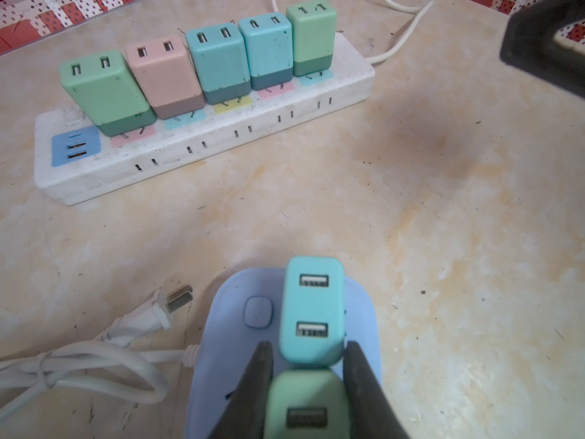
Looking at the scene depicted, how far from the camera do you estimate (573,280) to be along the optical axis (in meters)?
0.172

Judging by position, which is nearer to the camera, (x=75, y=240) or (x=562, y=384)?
(x=562, y=384)

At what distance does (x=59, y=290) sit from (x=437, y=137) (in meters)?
0.338

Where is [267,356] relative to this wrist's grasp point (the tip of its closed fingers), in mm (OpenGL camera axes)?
(-15, 3, 6)

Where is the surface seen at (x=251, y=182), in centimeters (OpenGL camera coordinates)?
(-3.6, 3.1, -22.1)

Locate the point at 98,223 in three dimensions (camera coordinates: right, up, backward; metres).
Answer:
(-0.155, -0.003, -0.208)

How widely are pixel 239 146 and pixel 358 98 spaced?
133 mm

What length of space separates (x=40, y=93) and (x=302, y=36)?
0.960 ft

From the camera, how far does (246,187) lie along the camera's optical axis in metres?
0.219

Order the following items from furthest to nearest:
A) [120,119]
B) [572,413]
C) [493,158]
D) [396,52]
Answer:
[396,52] > [493,158] > [120,119] > [572,413]

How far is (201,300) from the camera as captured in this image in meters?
0.178

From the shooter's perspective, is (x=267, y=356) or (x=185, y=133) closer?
(x=267, y=356)

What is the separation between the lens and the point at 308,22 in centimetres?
19.9

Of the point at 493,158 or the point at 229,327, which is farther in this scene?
the point at 493,158

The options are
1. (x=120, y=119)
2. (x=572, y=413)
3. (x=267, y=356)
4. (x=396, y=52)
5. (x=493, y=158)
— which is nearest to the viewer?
(x=267, y=356)

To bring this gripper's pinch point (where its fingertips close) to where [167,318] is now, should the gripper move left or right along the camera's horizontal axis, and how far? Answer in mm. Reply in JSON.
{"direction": "left", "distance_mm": 78}

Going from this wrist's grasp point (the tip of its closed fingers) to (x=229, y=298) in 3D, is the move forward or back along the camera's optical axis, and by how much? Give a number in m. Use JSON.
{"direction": "forward", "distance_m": 0.053}

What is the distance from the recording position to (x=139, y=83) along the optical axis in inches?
7.32

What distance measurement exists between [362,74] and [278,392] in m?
0.256

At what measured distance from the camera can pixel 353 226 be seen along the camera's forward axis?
19.9 centimetres

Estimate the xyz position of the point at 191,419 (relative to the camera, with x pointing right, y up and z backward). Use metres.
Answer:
(-0.049, -0.090, -0.123)

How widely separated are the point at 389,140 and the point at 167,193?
21.0cm

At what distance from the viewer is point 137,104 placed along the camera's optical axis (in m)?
0.195

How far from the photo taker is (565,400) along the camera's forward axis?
0.465 ft

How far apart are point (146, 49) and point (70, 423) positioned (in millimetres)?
227

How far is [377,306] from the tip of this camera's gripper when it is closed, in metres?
0.093

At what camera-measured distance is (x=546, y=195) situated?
20.5 centimetres
